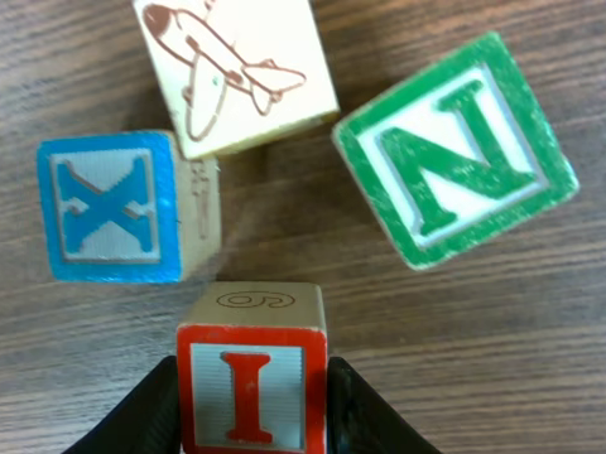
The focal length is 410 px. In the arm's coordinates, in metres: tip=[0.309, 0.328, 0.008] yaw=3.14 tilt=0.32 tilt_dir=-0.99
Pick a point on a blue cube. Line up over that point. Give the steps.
Blue cube: pixel (111, 209)
Where the gripper would land: (253, 375)
Offset right in the picture ≈ -0.026 m
Offset up in the picture ≈ 0.039 m
Picture right, in the arm's axes = (cos(yaw), sin(yaw)) = (cos(3.14), sin(3.14)) = (-1.000, 0.002)
Picture up, in the arm's axes = (-sin(yaw), cos(yaw)) = (-0.002, -1.000)
Move = offset right × picture right + offset up × picture up = -0.026 × (-1.000, 0.002) + 0.039 × (-0.002, -1.000) = (0.026, -0.039) m
Target = tip + move = (0.309, 0.328) + (0.026, -0.039) = (0.335, 0.289) m
Length of the move = √(0.026² + (-0.039)²) = 0.047 m
Lined up before moving (within 0.02 m)? 0.047 ≥ 0.02, so no
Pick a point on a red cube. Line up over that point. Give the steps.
Red cube: pixel (250, 378)
Where the gripper would land: (253, 375)
Offset right in the picture ≈ 0.002 m
Offset up in the picture ≈ 0.006 m
Picture right, in the arm's axes = (cos(yaw), sin(yaw)) = (cos(3.14), sin(3.14)) = (-1.000, 0.002)
Picture up, in the arm's axes = (-sin(yaw), cos(yaw)) = (-0.002, -1.000)
Move = offset right × picture right + offset up × picture up = 0.002 × (-1.000, 0.002) + 0.006 × (-0.002, -1.000) = (-0.002, -0.006) m
Target = tip + move = (0.309, 0.328) + (-0.002, -0.006) = (0.307, 0.322) m
Length of the move = √((-0.002)² + (-0.006)²) = 0.006 m
Lined up before moving (within 0.02 m)? 0.006 < 0.02, so yes
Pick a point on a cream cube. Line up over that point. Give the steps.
Cream cube: pixel (232, 69)
Where the gripper would land: (253, 375)
Offset right in the picture ≈ -0.001 m
Offset up in the picture ≈ 0.065 m
Picture right, in the arm's axes = (cos(yaw), sin(yaw)) = (cos(3.14), sin(3.14)) = (-1.000, 0.002)
Picture up, in the arm's axes = (-sin(yaw), cos(yaw)) = (-0.002, -1.000)
Move = offset right × picture right + offset up × picture up = -0.001 × (-1.000, 0.002) + 0.065 × (-0.002, -1.000) = (0.001, -0.065) m
Target = tip + move = (0.309, 0.328) + (0.001, -0.065) = (0.310, 0.263) m
Length of the move = √(0.001² + (-0.065)²) = 0.065 m
Lined up before moving (within 0.02 m)? 0.065 ≥ 0.02, so no
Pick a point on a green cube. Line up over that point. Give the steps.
Green cube: pixel (455, 151)
Where the gripper would land: (253, 375)
Offset right in the picture ≈ 0.036 m
Offset up in the picture ≈ 0.051 m
Picture right, in the arm's axes = (cos(yaw), sin(yaw)) = (cos(3.14), sin(3.14)) = (-1.000, 0.002)
Picture up, in the arm's axes = (-sin(yaw), cos(yaw)) = (-0.002, -1.000)
Move = offset right × picture right + offset up × picture up = 0.036 × (-1.000, 0.002) + 0.051 × (-0.002, -1.000) = (-0.036, -0.051) m
Target = tip + move = (0.309, 0.328) + (-0.036, -0.051) = (0.273, 0.277) m
Length of the move = √((-0.036)² + (-0.051)²) = 0.062 m
Lined up before moving (within 0.02 m)? 0.062 ≥ 0.02, so no
